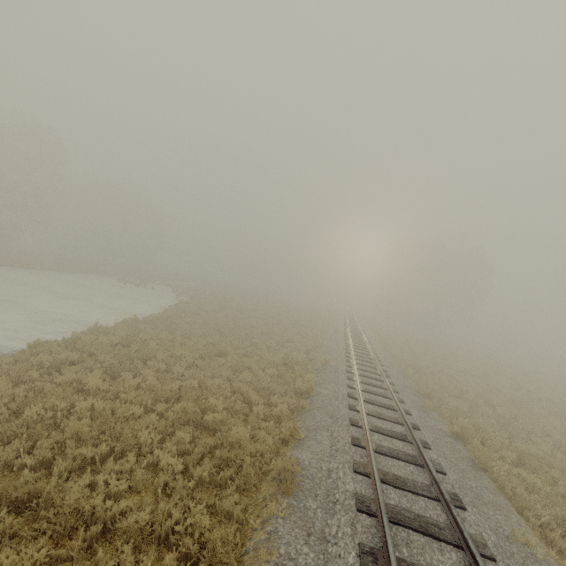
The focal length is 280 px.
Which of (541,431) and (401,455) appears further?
(541,431)

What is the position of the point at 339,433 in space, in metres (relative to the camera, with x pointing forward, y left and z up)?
(8.59, -1.70, -4.57)

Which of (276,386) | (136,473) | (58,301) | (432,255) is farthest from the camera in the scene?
(432,255)

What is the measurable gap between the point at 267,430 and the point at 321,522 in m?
3.28

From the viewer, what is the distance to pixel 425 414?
39.7 ft

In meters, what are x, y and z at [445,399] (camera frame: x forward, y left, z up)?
(14.79, -8.48, -6.08)

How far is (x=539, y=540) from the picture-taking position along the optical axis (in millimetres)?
6387

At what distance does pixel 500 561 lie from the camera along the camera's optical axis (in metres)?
5.16

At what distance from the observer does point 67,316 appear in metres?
17.8

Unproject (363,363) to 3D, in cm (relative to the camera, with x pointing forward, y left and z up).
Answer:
(1764, -499, -504)

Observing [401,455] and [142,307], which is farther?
[142,307]

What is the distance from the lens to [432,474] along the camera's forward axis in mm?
7211

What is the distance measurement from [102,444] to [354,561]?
5.65m

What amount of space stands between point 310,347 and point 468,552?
15.7m

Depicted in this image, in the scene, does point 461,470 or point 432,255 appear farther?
point 432,255

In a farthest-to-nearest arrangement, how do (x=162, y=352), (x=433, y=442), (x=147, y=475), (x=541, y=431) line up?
(x=541, y=431) > (x=162, y=352) > (x=433, y=442) > (x=147, y=475)

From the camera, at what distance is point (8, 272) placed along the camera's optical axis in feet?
88.9

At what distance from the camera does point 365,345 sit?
968 inches

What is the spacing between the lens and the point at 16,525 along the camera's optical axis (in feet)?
15.2
